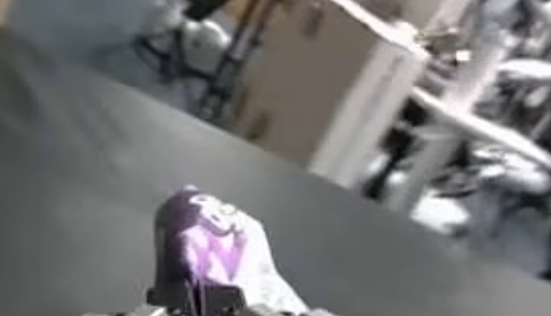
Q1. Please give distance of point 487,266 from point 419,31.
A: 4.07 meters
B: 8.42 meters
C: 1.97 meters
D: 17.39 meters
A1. C

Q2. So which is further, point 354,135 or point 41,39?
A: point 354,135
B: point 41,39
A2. B

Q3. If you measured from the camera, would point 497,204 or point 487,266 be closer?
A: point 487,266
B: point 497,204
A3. A

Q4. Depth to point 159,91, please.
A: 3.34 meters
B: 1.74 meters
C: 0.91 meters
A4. A

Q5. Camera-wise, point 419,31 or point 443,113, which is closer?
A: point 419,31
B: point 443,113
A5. B

